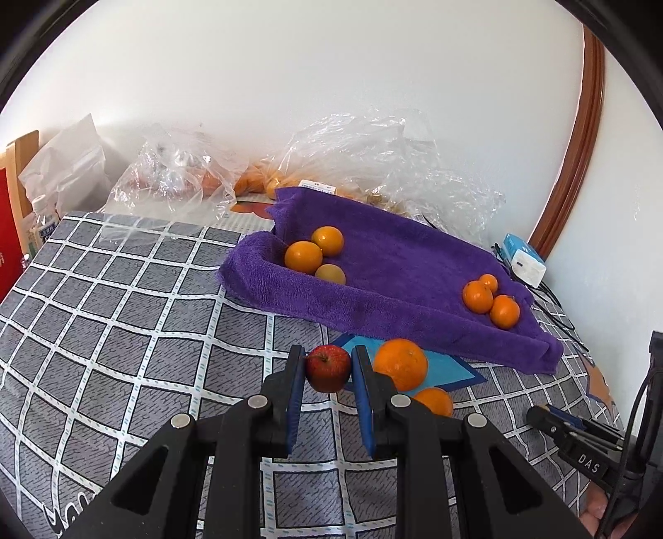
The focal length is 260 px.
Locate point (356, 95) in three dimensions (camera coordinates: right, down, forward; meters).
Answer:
(0.051, -0.344, 0.360)

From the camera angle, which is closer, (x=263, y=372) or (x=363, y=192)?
(x=263, y=372)

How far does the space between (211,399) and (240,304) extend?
0.276ft

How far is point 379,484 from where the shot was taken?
0.359 ft

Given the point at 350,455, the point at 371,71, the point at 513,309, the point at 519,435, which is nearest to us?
the point at 350,455

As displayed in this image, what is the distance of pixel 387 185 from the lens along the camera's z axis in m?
0.41

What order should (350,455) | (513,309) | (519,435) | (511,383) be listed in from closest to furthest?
(350,455), (519,435), (511,383), (513,309)

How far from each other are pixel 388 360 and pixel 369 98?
44.1cm

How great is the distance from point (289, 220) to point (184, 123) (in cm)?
35.6

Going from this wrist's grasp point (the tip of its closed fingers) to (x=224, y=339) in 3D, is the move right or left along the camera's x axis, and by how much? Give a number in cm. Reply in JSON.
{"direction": "left", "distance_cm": 7.0}

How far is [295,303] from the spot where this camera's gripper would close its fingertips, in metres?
0.07

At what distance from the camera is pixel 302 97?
1.176 feet

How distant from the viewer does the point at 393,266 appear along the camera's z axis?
0.29 metres

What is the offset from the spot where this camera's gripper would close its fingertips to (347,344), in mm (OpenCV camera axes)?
(16, 8, 60)

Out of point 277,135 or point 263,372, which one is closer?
point 263,372

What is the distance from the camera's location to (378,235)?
346 millimetres

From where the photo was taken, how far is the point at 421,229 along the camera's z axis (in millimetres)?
351

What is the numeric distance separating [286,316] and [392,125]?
1.039 ft

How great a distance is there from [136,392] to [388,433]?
0.14 meters

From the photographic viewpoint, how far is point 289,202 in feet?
0.92

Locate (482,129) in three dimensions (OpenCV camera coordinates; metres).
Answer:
(0.329, -0.335, 0.389)

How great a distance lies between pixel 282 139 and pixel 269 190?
0.12 m

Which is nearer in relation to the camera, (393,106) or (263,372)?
(263,372)

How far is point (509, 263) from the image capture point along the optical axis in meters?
0.41

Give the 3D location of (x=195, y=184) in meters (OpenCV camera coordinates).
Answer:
(-0.161, -0.126, 0.263)

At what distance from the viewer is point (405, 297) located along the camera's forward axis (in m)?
0.25

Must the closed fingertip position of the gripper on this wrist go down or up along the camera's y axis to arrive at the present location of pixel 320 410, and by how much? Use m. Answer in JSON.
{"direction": "down", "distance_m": 0.039}
